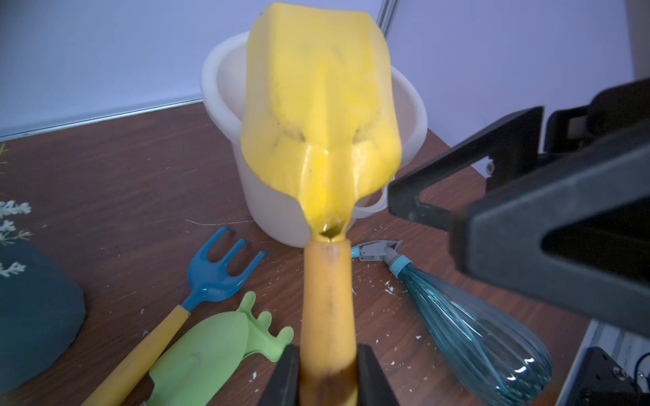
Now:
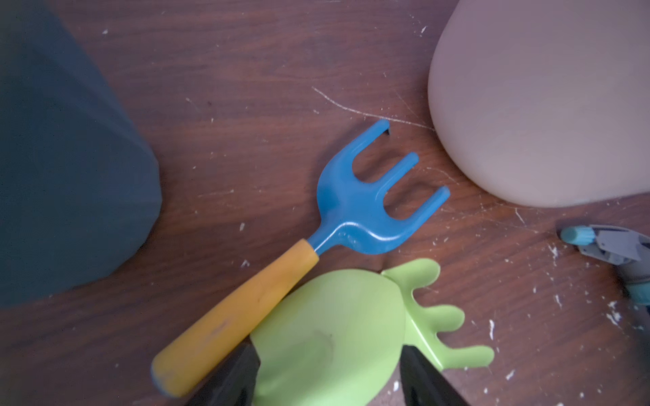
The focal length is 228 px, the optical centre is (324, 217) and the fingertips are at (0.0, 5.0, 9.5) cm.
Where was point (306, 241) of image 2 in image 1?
[180, 305]
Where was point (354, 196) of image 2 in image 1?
[208, 272]
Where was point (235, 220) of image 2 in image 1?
[137, 309]
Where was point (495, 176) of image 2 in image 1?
[289, 237]
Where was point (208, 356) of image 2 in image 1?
[117, 393]
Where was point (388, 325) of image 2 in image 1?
[235, 336]
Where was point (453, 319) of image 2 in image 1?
[266, 319]
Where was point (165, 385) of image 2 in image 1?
out of view
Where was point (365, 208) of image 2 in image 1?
[216, 276]
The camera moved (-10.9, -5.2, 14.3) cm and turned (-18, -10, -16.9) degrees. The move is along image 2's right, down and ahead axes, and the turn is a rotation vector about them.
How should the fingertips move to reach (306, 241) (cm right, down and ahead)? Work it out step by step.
Match in image 1: (180, 305)
Lens distortion: small
Corrected for the turn = (180, 305) rotated by (18, 10, 16.9) degrees = (228, 192)
Parallax in x = 228 - 306 = -78 px
Pixels from centre = 228 - 324 = -96 px
Depth = (focal length · move right - pixels from centre · move ahead) / parallax = (228 · (-10.9) - (-96) · 14.3) / (-78) = (-2485.2 - (-1372.8)) / (-78) = -1112.4 / (-78) = 14.3 cm
Right of the camera = (x - centre x) · depth / focal length = (306 - 324) · 14.3 / 228 = -1.1 cm
Down from the camera = (y - centre y) · depth / focal length = (241 - 217) · 14.3 / 228 = 1.5 cm
Offset = (right, down, depth) - fingertips = (-1.1, 1.5, 14.3) - (0.0, 5.0, 9.5) = (-1.1, -3.5, 4.8) cm
Between the fingers? no
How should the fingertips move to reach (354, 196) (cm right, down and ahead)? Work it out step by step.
Match in image 1: (208, 272)
Lens distortion: small
Corrected for the turn = (208, 272) rotated by (18, 10, 16.9) degrees = (255, 171)
Parallax in x = 255 - 354 = -99 px
Pixels from centre = 255 - 324 = -69 px
Depth = (focal length · move right - pixels from centre · move ahead) / parallax = (228 · (-10.9) - (-69) · 14.3) / (-99) = (-2485.2 - (-986.7)) / (-99) = -1498.5 / (-99) = 15.1 cm
Right of the camera = (x - centre x) · depth / focal length = (354 - 324) · 15.1 / 228 = 2.0 cm
Down from the camera = (y - centre y) · depth / focal length = (196 - 217) · 15.1 / 228 = -1.4 cm
Offset = (right, down, depth) - fingertips = (2.0, -1.4, 15.1) - (0.0, 5.0, 9.5) = (2.0, -6.4, 5.6) cm
Between the fingers? no
